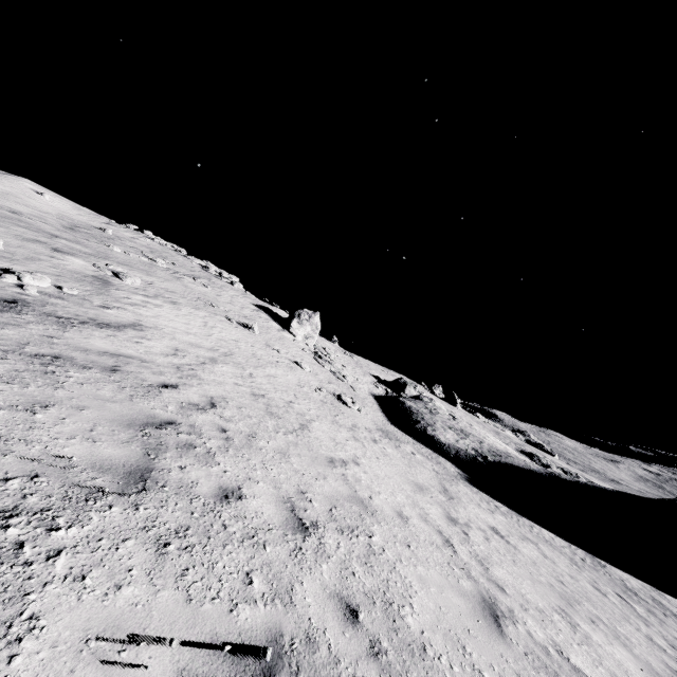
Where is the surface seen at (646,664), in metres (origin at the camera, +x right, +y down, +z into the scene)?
(5.60, 5.93, 6.15)

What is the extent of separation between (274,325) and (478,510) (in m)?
21.6

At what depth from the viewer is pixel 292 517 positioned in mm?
4770

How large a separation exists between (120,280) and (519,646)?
63.6ft

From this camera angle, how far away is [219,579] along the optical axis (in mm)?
3098

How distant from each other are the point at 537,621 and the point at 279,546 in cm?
473

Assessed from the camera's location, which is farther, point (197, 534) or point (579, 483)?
point (579, 483)

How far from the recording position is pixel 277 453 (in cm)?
695

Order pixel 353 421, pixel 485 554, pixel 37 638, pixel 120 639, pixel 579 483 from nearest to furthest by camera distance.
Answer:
pixel 37 638
pixel 120 639
pixel 485 554
pixel 353 421
pixel 579 483

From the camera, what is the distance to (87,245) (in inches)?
819

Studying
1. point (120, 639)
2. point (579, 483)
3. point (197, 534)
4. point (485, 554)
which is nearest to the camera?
point (120, 639)

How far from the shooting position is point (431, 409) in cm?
2873

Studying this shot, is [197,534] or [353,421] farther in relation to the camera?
[353,421]

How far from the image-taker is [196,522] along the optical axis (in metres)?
3.70

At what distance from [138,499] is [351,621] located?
8.30 feet

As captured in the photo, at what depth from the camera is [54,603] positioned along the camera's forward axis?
2238 millimetres

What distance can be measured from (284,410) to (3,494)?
324 inches

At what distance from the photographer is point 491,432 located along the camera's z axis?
173 ft

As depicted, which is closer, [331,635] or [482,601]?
[331,635]

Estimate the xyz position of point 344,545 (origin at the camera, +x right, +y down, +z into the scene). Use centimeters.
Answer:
(8, 289, 473)

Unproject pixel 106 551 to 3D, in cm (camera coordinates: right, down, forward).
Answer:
(-192, 176, 280)

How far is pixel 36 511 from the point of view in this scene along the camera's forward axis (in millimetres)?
2852

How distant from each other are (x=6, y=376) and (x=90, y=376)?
1.43m
